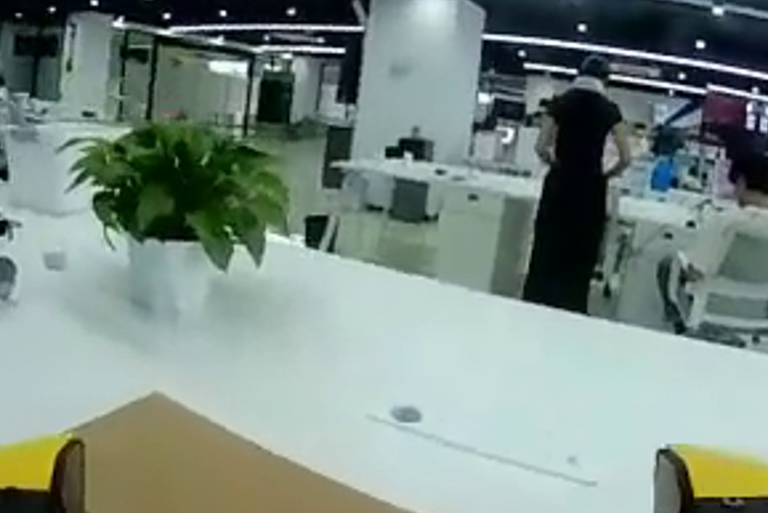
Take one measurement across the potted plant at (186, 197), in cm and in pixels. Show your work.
Actual span ≈ 26.6 cm
Edge pixels: (146, 122), (225, 270)
Span in the image = √((225 - 146)² + (270 - 122)²) = 168 px
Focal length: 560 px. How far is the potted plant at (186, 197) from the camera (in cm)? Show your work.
Distance from the camera = focal length × actual span / span in the image = 560 × 26.6 / 168 = 88.7 cm
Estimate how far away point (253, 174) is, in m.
0.883
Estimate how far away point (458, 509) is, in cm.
48.1
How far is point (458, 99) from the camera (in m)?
5.761
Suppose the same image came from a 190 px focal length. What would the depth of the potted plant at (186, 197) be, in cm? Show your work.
Distance from the camera = focal length × actual span / span in the image = 190 × 26.6 / 168 = 30.1 cm
